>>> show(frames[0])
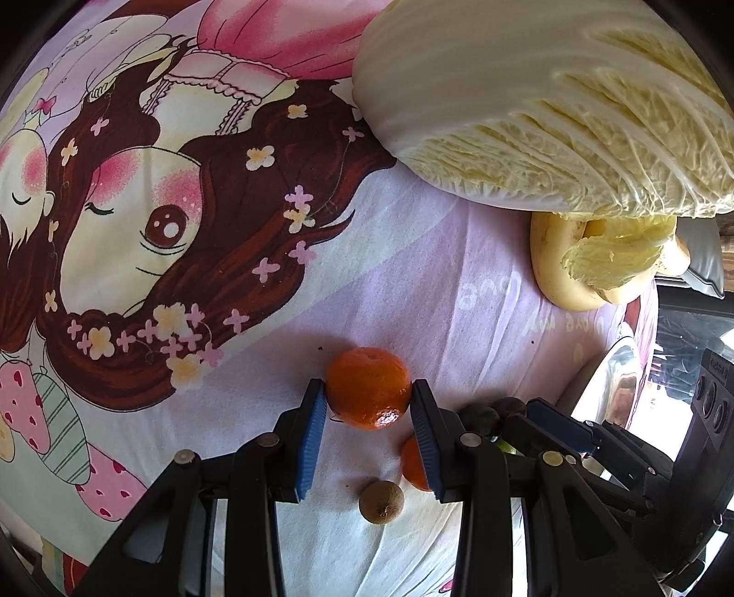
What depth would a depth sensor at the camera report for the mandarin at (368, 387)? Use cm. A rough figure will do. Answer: 12
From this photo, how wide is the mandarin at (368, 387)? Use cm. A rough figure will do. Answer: 4
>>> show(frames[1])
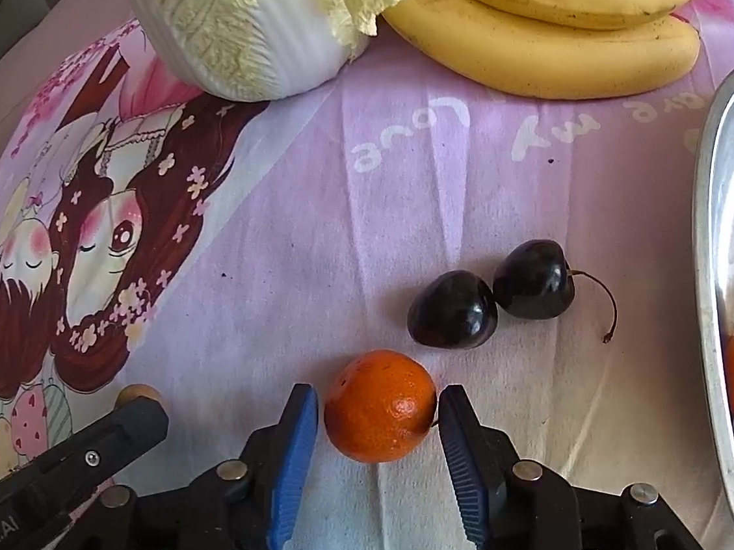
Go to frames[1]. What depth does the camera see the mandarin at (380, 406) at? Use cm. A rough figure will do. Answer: 11
